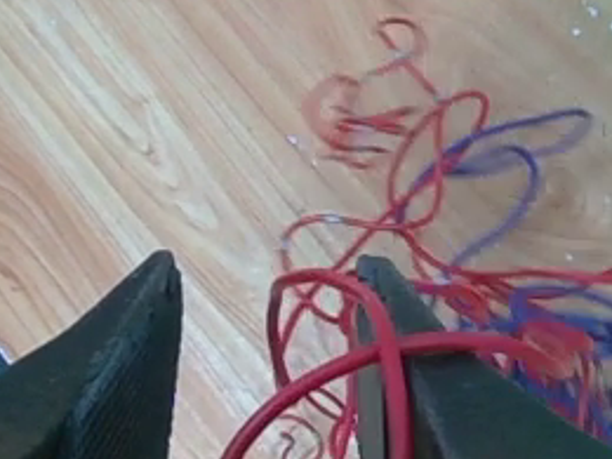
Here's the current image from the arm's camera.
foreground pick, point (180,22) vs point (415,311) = point (415,311)
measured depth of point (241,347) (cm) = 31.2
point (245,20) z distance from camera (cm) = 32.9
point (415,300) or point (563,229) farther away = point (563,229)
